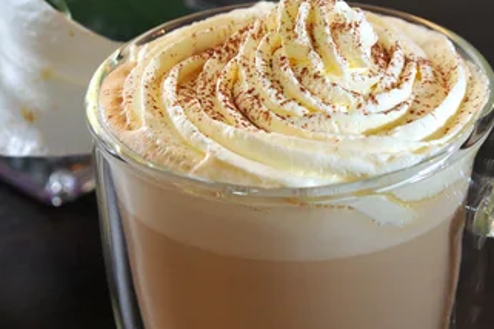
Say the depth of the coffee drink seen at (285,257).
About 352 mm
For this image, determine the depth of the whipped cream swirl seen at (291,96).
About 366 mm
